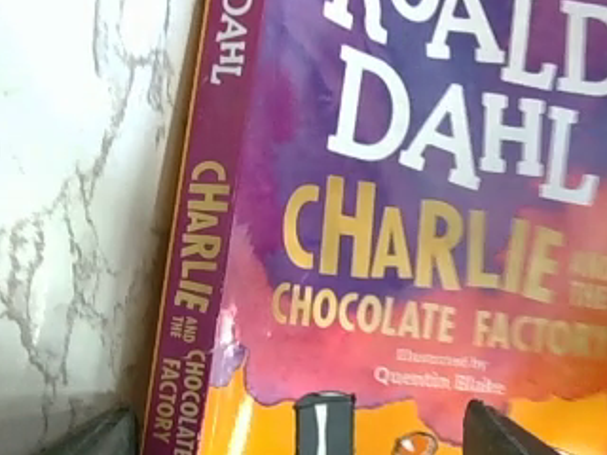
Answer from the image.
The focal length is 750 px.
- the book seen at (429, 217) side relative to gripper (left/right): Right
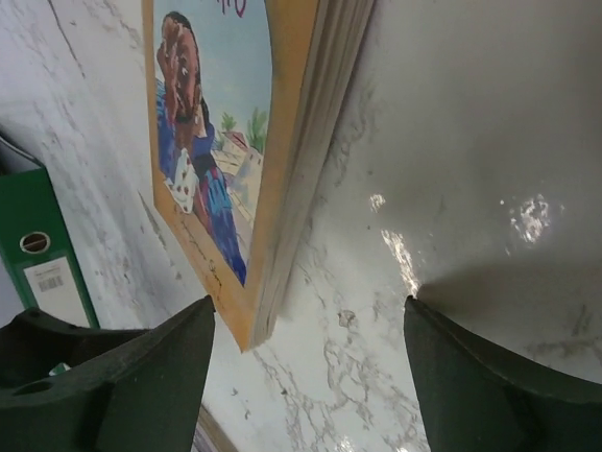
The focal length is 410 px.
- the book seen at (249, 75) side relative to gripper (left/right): Left
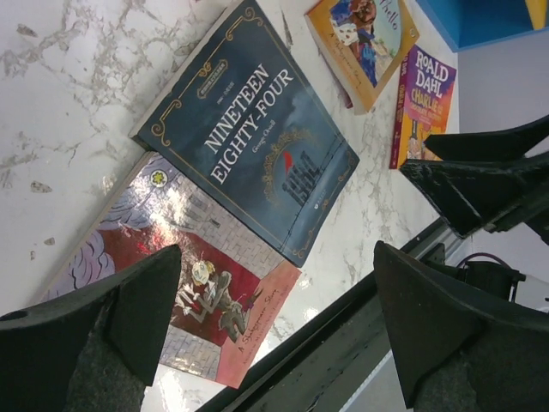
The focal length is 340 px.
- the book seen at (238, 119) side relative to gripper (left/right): Left
